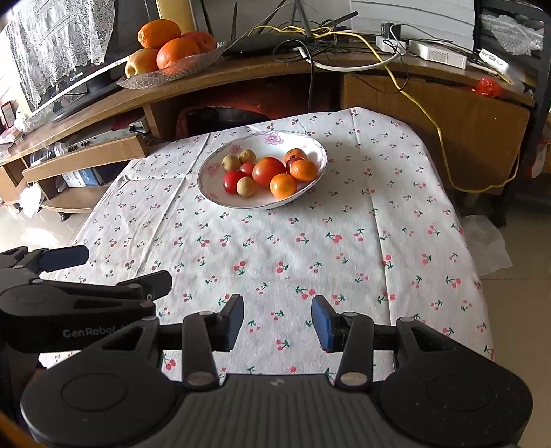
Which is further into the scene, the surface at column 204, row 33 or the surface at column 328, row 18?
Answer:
surface at column 328, row 18
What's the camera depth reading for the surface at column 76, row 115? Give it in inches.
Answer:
21.4
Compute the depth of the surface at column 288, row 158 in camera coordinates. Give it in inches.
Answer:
14.0
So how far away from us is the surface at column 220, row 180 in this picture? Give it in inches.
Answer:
14.9
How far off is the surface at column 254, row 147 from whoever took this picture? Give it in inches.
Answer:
16.4
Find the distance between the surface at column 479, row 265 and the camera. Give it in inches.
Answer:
19.7
